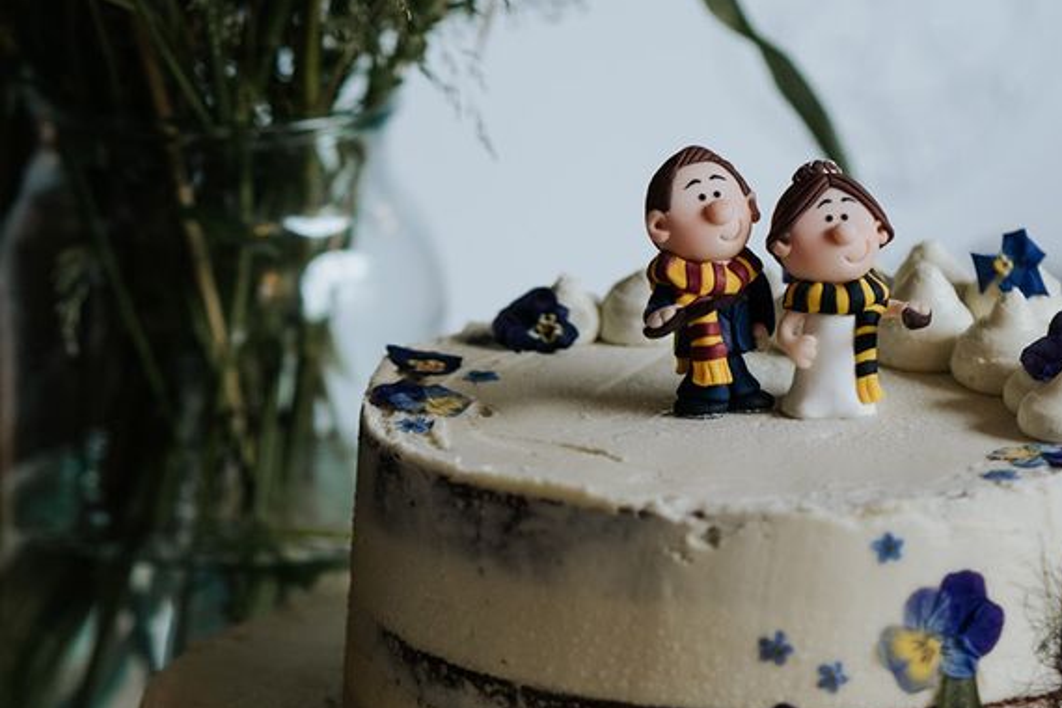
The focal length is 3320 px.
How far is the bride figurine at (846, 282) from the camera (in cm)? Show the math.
Edges: (783, 192), (879, 402)
Real span ≈ 4.8 cm
Span in pixels = √((879 - 783)² + (402 - 192)²) = 231 px
Distance = focal length × real span / span in pixels = 3320 × 4.8 / 231 = 69.0 cm
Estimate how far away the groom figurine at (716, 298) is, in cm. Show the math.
Edges: (702, 146), (701, 418)
Real span ≈ 5.7 cm
Span in pixels = √((702 - 701)² + (418 - 146)²) = 272 px
Distance = focal length × real span / span in pixels = 3320 × 5.7 / 272 = 69.6 cm
